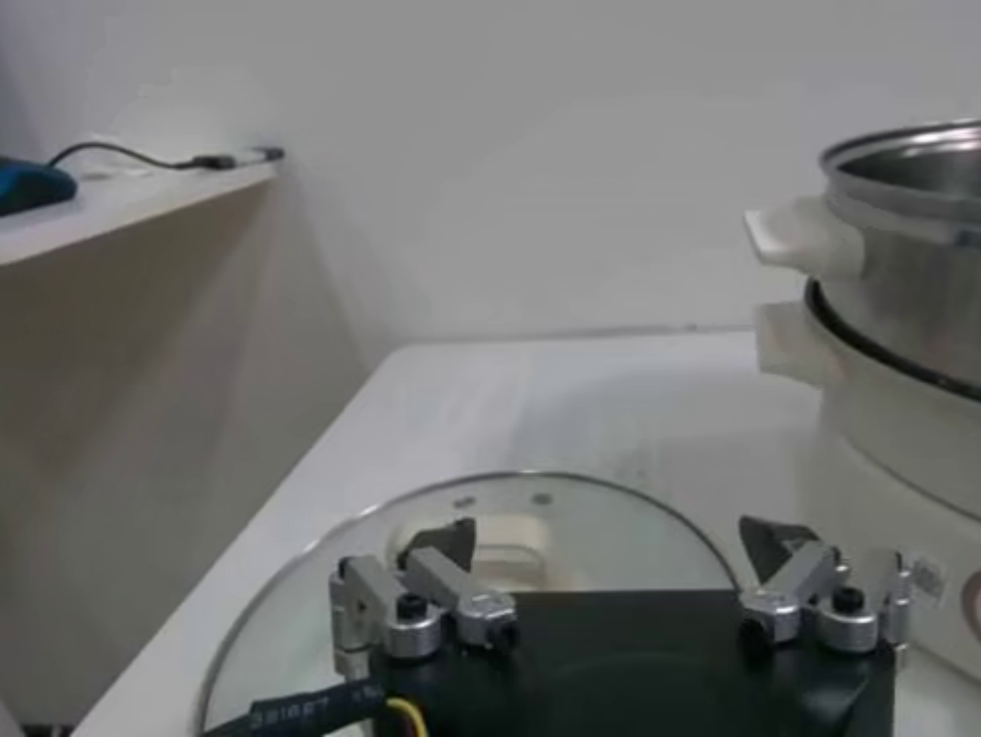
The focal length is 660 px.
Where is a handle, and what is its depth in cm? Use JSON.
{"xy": [805, 241], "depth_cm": 29.2}
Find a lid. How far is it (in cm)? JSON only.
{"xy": [575, 533], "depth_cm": 41.7}
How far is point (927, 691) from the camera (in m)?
0.301
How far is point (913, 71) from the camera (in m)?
0.578
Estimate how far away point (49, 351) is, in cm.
78.9
